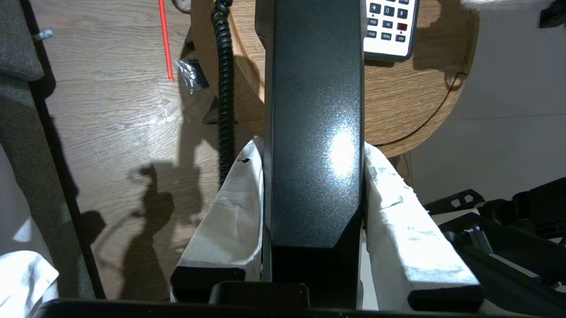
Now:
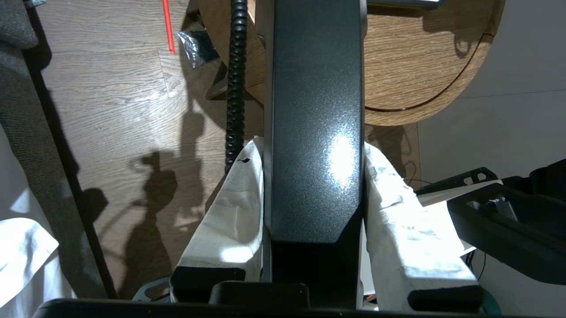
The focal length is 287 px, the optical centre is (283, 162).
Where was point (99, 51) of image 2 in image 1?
[101, 79]
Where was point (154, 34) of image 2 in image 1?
[153, 63]
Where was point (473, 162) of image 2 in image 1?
[463, 182]
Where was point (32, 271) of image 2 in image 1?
[32, 301]
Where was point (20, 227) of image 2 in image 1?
[23, 260]
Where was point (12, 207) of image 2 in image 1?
[15, 237]
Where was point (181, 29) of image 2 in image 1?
[180, 57]
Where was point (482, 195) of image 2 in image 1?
[457, 225]
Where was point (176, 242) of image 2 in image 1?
[172, 263]
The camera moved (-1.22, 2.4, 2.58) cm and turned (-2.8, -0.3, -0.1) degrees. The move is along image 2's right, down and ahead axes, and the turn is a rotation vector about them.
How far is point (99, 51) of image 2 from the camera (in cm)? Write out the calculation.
Match in image 1: (101, 79)
Lens distortion: small
Without the rotation = (101, 79) rotated by (2.8, 0.3, 0.1) degrees = (100, 64)
Parallax in y = 64 - 51 = 13 px
Pixels from centre = 64 - 162 = -98 px
Depth = (focal length · move down - pixels from centre · move ahead) / parallax = (287 · 2.4 - (-98) · 2.58) / 13 = (688.8 - (-252.84)) / 13 = 941.64 / 13 = 72.4 cm
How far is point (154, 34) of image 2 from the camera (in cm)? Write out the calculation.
Match in image 1: (153, 63)
Lens distortion: small
Without the rotation = (153, 63) rotated by (2.8, 0.3, 0.1) degrees = (153, 47)
Parallax in y = 47 - 34 = 13 px
Pixels from centre = 47 - 162 = -115 px
Depth = (focal length · move down - pixels from centre · move ahead) / parallax = (287 · 2.4 - (-115) · 2.58) / 13 = (688.8 - (-296.7)) / 13 = 985.5 / 13 = 75.8 cm
